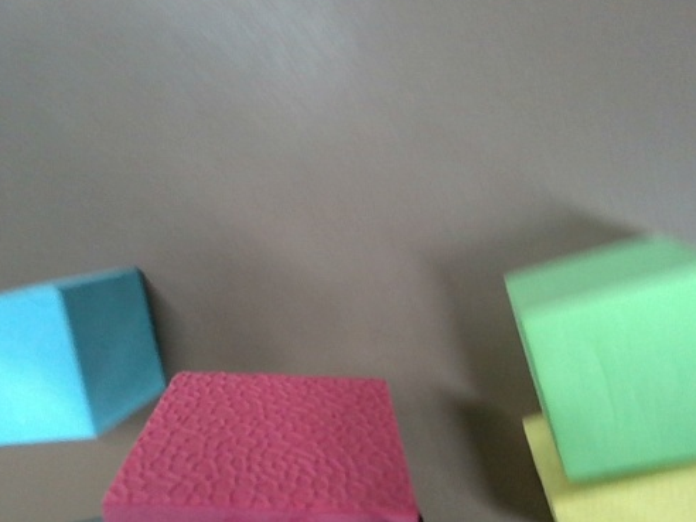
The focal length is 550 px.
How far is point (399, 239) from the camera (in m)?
0.23
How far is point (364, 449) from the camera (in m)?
0.12
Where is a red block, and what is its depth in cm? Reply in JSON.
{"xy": [259, 487], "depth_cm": 10.8}
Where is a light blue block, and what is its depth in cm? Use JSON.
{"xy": [44, 360], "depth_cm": 21.3}
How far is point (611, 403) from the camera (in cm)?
17.2
